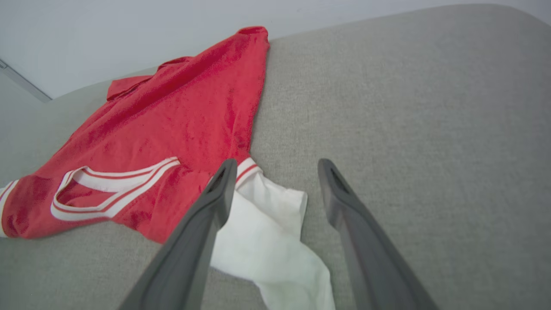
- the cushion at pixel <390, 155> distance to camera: 181mm
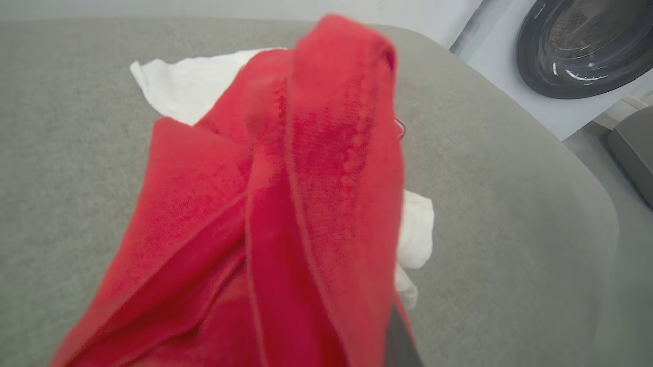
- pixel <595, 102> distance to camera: 895mm
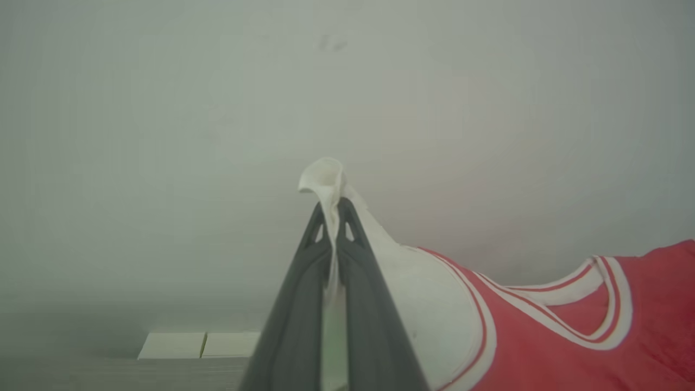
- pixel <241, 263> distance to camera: 348mm
